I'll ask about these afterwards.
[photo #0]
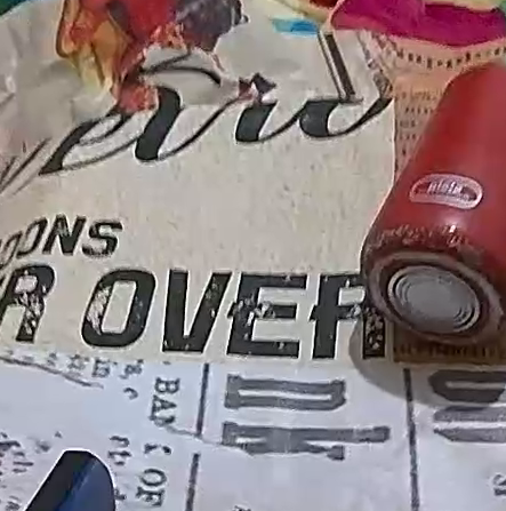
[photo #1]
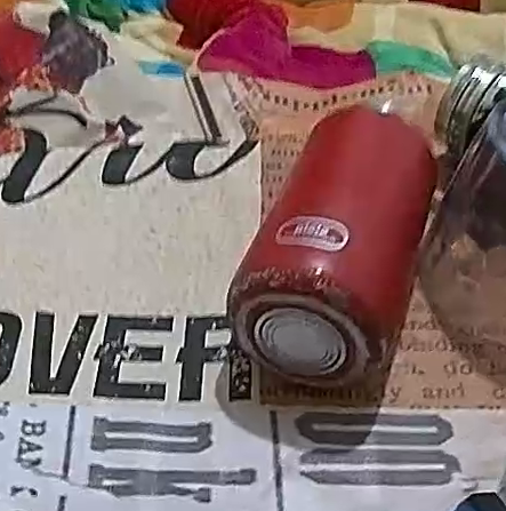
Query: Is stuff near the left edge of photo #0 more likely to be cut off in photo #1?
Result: Yes
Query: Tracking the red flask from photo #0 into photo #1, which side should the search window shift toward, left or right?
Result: Left
